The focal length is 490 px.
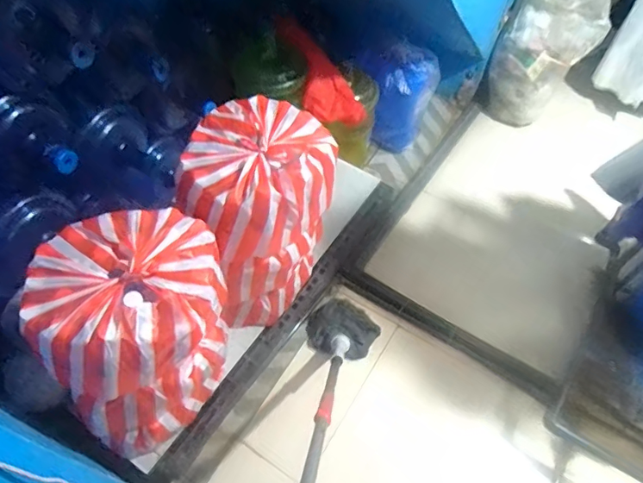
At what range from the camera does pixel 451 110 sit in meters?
2.244

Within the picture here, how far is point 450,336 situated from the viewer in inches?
64.29

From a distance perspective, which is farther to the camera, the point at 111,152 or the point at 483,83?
the point at 483,83

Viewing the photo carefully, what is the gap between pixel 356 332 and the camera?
5.260ft

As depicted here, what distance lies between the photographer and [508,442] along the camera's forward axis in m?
1.508

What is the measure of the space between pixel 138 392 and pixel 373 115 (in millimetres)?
1326

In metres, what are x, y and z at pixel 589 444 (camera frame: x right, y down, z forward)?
(0.765, 0.578, 1.409)

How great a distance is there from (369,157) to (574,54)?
2.873 ft

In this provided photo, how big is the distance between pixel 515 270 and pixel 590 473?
76.2 cm

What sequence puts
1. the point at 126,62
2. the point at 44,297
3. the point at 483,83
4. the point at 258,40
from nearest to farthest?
the point at 44,297
the point at 126,62
the point at 258,40
the point at 483,83

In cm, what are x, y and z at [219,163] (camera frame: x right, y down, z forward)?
(-21.1, -16.1, 102.1)

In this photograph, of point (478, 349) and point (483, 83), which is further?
point (483, 83)

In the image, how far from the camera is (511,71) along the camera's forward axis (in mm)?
2023

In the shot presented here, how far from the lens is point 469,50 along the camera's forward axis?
6.336ft

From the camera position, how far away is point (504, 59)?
2.017m

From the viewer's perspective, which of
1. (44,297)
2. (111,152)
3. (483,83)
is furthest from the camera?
(483,83)

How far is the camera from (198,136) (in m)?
1.061

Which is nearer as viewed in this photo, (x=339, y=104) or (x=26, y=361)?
(x=26, y=361)

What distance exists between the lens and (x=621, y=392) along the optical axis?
4.472 ft

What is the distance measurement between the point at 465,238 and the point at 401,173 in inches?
14.84

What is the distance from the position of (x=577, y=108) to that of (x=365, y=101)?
1096 millimetres

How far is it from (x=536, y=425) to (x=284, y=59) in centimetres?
136.0

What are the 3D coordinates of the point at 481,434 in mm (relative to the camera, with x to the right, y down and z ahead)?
(502, 605, 1553)
